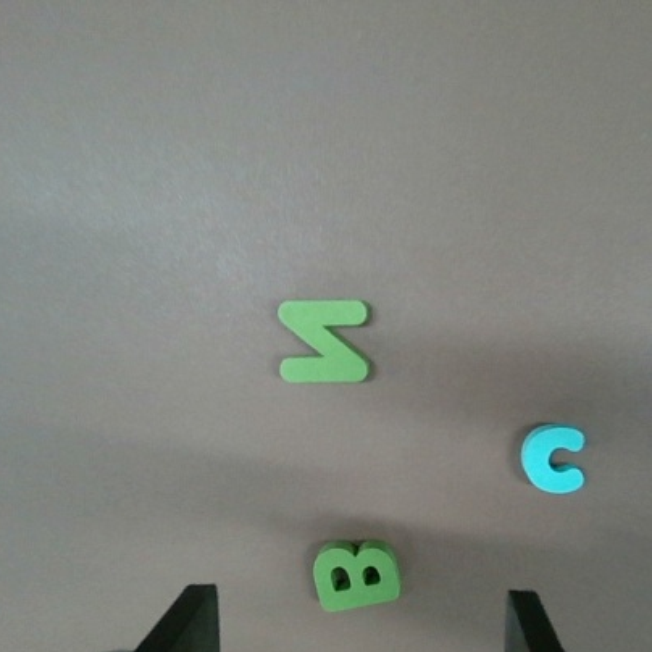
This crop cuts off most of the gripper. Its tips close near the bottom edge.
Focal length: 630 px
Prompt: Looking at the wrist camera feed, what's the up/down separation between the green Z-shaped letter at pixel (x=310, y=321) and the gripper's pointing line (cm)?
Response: 8 centimeters up

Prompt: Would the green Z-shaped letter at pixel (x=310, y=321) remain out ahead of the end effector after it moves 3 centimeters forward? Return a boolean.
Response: true

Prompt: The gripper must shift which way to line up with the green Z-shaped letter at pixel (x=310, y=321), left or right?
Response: left

